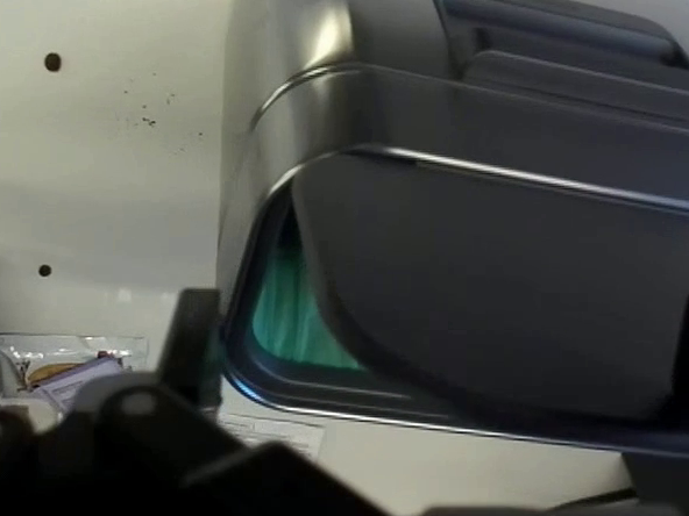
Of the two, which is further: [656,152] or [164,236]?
[164,236]

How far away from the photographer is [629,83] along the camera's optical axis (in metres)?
0.31

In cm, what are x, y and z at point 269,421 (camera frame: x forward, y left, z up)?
(66.3, 5.9, -12.7)

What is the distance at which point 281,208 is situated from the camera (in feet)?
0.84

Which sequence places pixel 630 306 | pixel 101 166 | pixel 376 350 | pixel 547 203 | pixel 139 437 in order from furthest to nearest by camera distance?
pixel 101 166
pixel 547 203
pixel 630 306
pixel 376 350
pixel 139 437

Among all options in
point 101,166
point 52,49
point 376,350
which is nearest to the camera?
point 376,350

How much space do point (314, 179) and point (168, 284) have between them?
0.35 metres

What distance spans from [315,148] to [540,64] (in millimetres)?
94

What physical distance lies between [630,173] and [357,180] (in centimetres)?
9.2

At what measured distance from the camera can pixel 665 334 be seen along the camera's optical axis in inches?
8.61

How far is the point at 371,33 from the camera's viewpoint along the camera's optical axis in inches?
11.78

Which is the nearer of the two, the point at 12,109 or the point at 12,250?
the point at 12,109

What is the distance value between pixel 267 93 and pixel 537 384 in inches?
5.70

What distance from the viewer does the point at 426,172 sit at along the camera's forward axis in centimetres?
24.9

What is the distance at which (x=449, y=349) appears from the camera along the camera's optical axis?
0.19 metres

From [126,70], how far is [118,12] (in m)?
0.03

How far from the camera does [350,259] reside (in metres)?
0.21

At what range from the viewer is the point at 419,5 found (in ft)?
1.07

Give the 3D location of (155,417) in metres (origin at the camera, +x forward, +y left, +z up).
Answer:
(0.111, 0.025, -0.021)

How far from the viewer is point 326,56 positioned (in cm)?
28.4

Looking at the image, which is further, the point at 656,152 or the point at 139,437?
the point at 656,152

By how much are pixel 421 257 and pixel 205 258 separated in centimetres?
35.2

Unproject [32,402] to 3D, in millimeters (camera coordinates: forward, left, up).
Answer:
(608, 226, -105)
